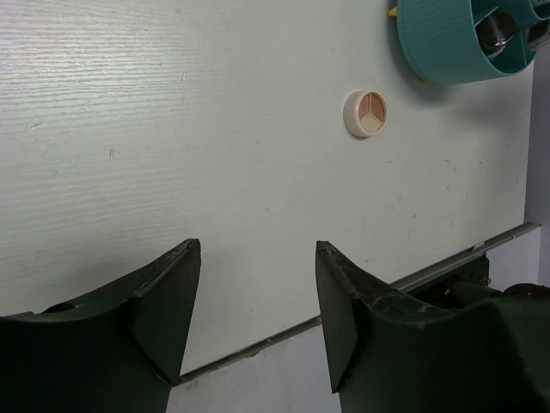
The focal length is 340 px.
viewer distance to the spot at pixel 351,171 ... 37.2 centimeters
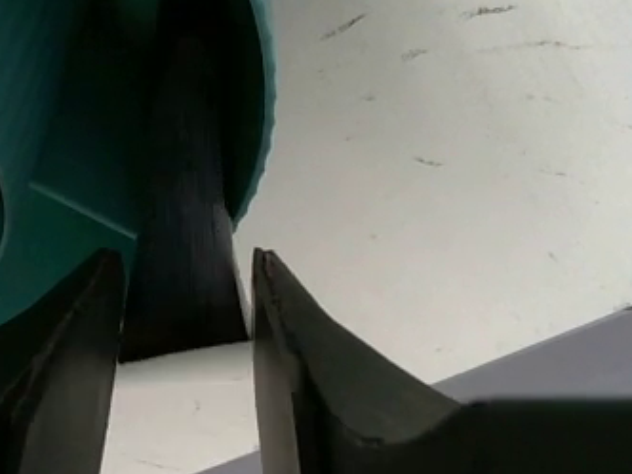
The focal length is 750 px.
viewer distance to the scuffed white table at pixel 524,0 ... 23.1 centimeters
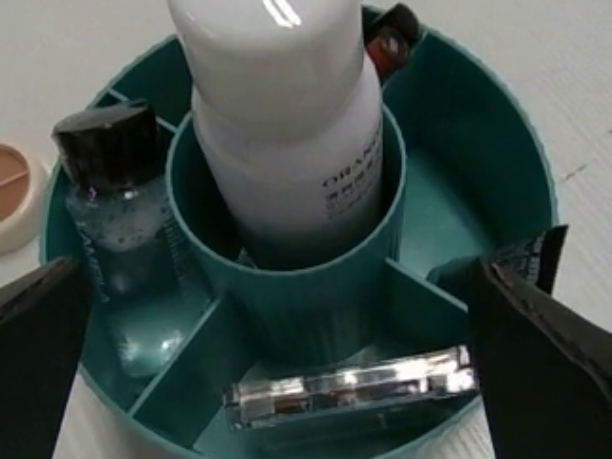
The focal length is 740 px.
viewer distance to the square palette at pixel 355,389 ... 19.4 centimeters
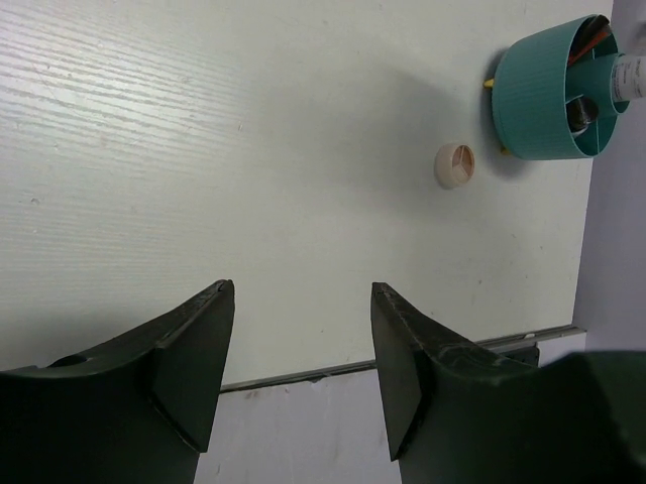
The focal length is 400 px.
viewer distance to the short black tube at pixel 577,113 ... 39.3 centimeters
